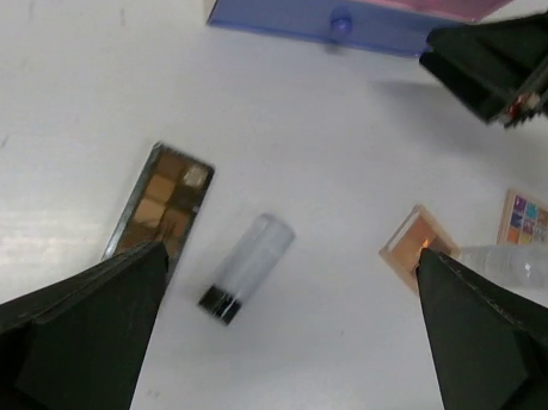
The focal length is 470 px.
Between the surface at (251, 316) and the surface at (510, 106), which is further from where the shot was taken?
surface at (251, 316)
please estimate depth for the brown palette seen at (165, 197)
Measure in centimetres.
37.3
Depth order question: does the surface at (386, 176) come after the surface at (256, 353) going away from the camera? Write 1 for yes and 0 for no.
1
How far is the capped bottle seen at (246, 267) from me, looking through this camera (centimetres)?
36.3
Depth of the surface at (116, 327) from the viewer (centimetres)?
11.7
